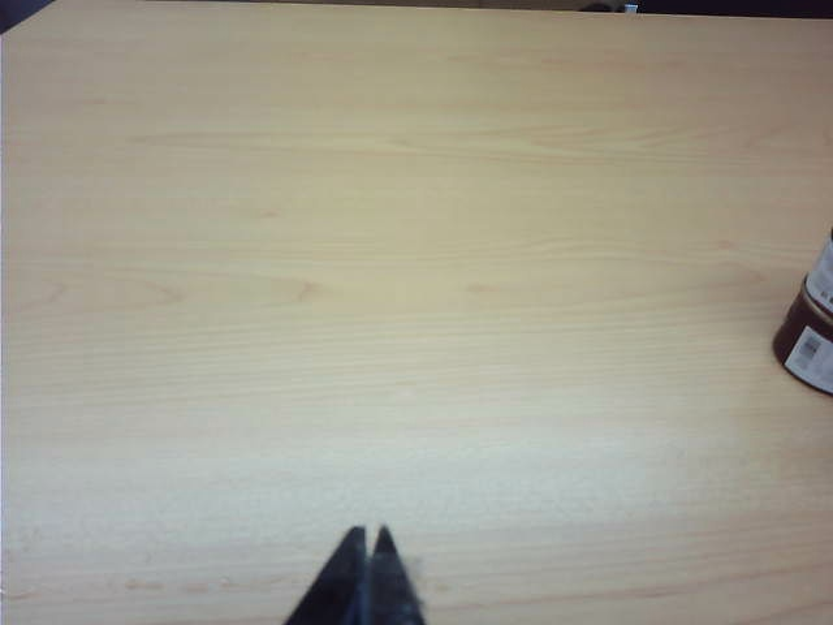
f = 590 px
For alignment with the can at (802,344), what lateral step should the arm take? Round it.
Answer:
0.18 m to the right
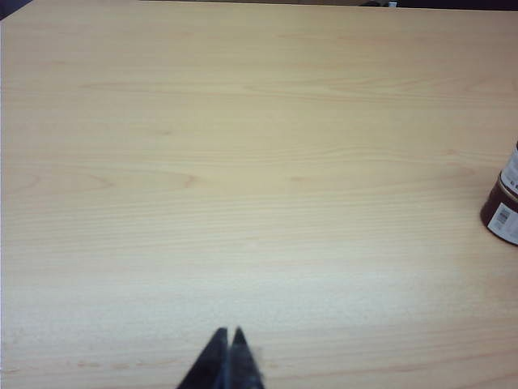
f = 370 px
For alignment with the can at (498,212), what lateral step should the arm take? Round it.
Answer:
0.18 m to the right
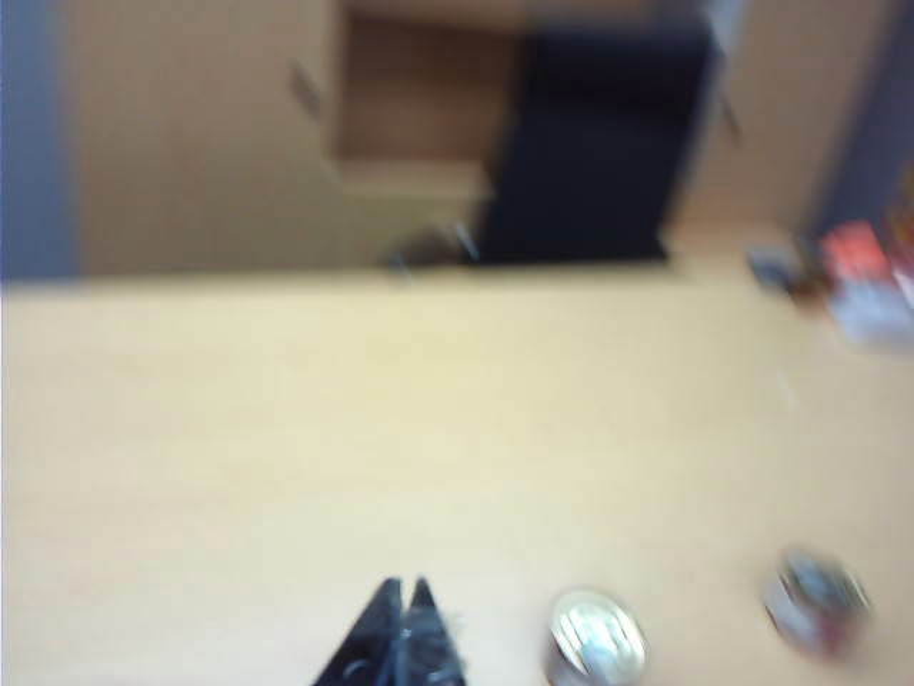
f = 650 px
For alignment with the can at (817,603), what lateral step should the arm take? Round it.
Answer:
0.24 m to the right
